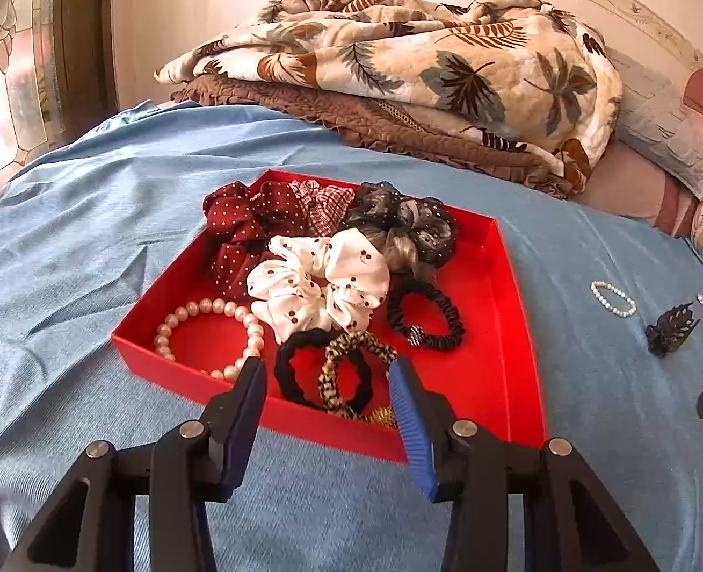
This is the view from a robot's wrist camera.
Taking depth into account, the surface at (x=381, y=452) and the surface at (x=229, y=312) are 13 centimetres apart.
Of the two, the surface at (x=468, y=269) and the surface at (x=320, y=344), the one nearest the camera is the surface at (x=320, y=344).
Of the surface at (x=229, y=312) and the surface at (x=85, y=444), the more distant from the viewpoint is the surface at (x=229, y=312).
The distance from the camera to the surface at (x=381, y=452) is 15 centimetres.
